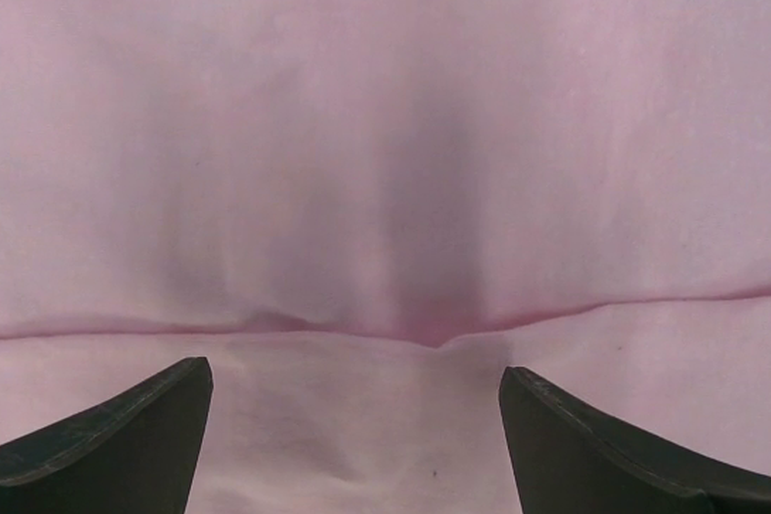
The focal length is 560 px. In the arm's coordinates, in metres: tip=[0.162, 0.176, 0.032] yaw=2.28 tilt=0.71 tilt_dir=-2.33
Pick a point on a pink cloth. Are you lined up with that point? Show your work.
Pink cloth: at (375, 191)
Where the gripper would land if lowered vertically: (359, 361)
Error right in the picture ≈ 0.004 m
Error up in the picture ≈ 0.052 m
Picture right, in the arm's axes = (cos(yaw), sin(yaw)) = (cos(2.28), sin(2.28)) = (-0.651, 0.759)
Picture up, in the arm's axes = (-sin(yaw), cos(yaw)) = (-0.759, -0.651)
Move = error right · picture right + error up · picture up = 0.004 · (-0.651, 0.759) + 0.052 · (-0.759, -0.651) = (-0.042, -0.031) m
Goal = tip + move = (0.162, 0.176) + (-0.042, -0.031) = (0.120, 0.145) m
Length of the move = √((-0.042)² + (-0.031)²) = 0.052 m
Lined up (within 0.02 m)? 0.052 ≥ 0.02, so no
